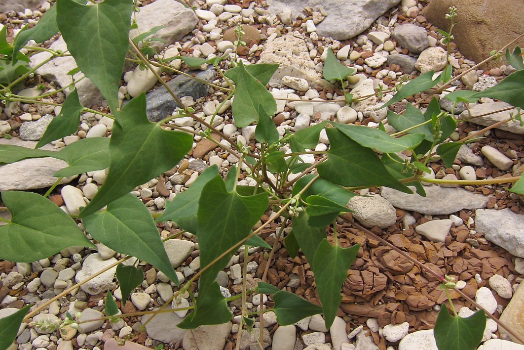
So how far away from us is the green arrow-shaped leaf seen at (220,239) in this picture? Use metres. 0.269 m.
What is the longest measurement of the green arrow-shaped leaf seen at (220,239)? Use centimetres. 6.1 cm.
